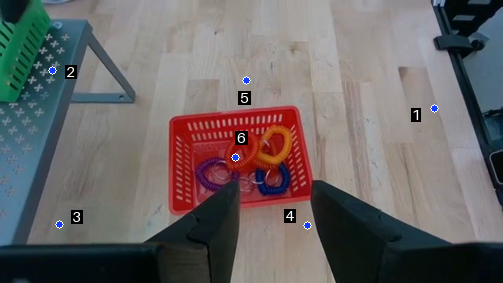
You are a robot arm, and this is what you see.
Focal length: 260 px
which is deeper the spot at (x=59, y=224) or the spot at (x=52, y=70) spot at (x=59, y=224)
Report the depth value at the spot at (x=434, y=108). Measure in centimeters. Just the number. 37.7
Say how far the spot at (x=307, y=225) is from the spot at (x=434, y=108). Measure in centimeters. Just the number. 26.5
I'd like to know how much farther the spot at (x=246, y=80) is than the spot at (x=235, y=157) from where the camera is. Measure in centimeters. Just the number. 6.0
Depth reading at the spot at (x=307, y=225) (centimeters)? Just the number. 30.9
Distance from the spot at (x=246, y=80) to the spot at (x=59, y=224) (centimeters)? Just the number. 30.6
